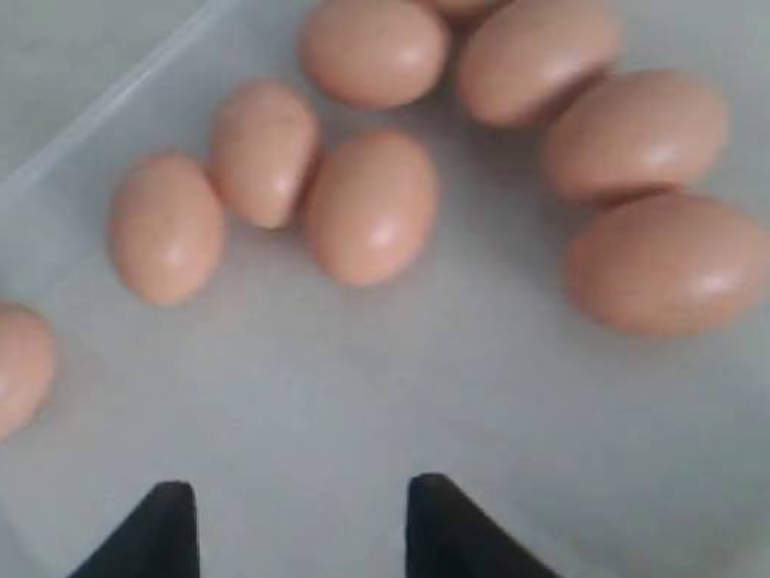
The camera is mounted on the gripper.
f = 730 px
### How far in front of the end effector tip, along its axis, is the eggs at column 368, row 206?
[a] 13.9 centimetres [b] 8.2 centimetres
a

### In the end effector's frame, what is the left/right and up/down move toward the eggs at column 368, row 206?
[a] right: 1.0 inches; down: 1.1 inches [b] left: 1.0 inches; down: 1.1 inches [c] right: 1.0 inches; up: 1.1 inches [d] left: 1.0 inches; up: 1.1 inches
c

